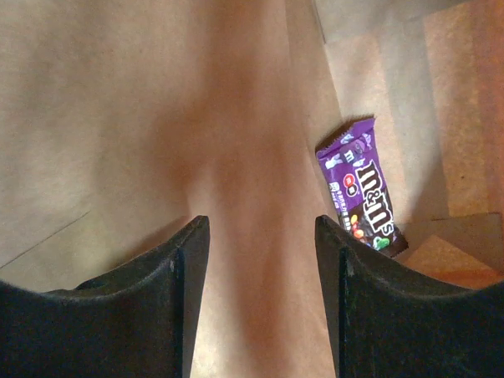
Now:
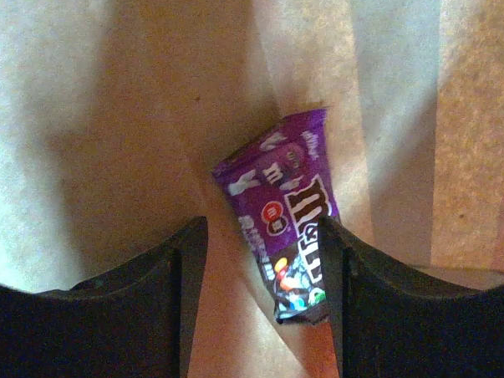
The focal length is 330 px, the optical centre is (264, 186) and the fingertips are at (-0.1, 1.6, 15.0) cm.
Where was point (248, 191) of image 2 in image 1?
[336, 166]
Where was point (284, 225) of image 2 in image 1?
[356, 190]
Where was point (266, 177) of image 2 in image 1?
[345, 158]
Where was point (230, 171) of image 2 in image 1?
[326, 154]
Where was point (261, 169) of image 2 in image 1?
[342, 153]
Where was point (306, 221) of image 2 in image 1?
[367, 188]
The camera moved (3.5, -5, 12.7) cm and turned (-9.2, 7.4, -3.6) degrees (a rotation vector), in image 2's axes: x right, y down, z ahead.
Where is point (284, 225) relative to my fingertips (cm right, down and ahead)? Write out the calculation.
In image 1: (356, 190)
Lens distortion: small
Without the rotation = (356, 190) rotated by (9.2, -7.4, 3.6) degrees = (313, 142)
Disparity in y = 142 - 225 = -83 px
Pixels from centre = 142 - 186 = -44 px
Depth = (focal length × move down - pixels from centre × move ahead) / disparity = (330 × (-5) - (-44) × 12.7) / (-83) = (-1650 - (-558.8)) / (-83) = -1091.2 / (-83) = 13.1 cm
Right of the camera = (x - centre x) × depth / focal length = (284 - 264) × 13.1 / 330 = 0.8 cm
Down from the camera = (y - centre y) × depth / focal length = (225 - 186) × 13.1 / 330 = 1.5 cm
From the fingertips = (right, down, depth) - fingertips = (0.8, 1.5, 13.1) - (-0.1, 1.6, 15.0) = (0.9, -0.1, -1.9) cm
Is that point where the fingertips would close? maybe
